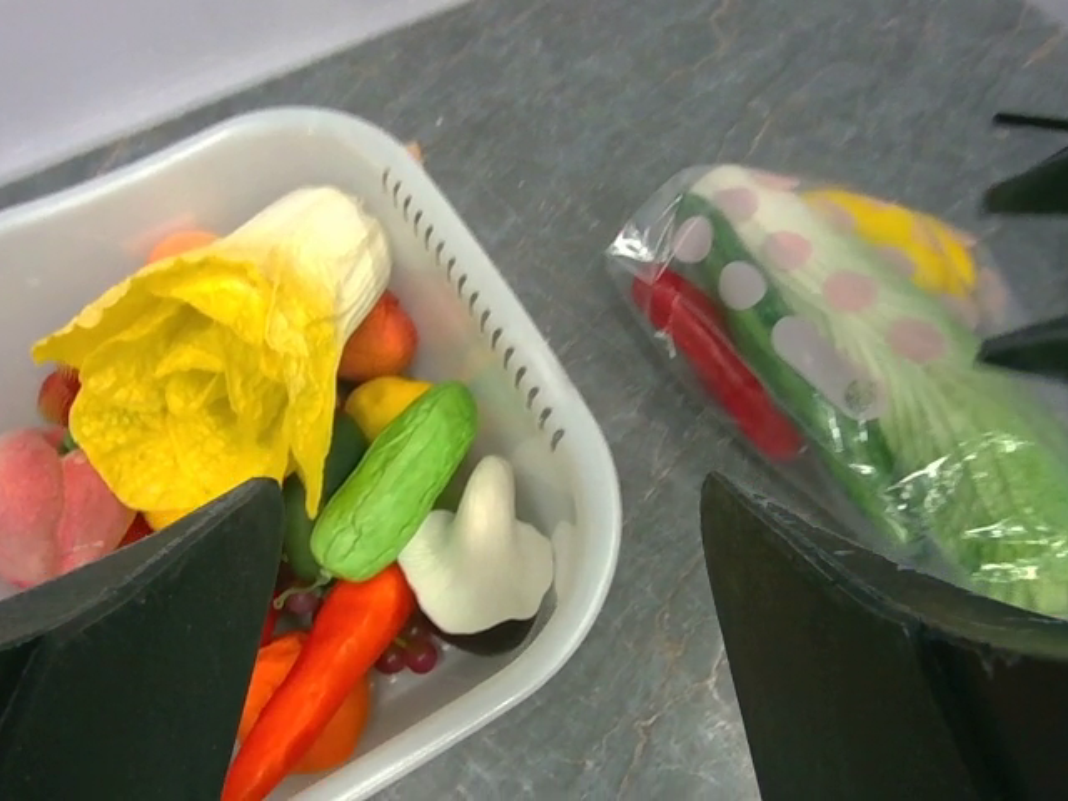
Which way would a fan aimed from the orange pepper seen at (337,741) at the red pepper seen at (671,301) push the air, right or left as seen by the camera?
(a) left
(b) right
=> b
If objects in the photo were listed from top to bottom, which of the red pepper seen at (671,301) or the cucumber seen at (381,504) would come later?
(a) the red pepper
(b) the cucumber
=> b
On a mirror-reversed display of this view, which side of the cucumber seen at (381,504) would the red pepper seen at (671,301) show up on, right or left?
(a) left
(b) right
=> a
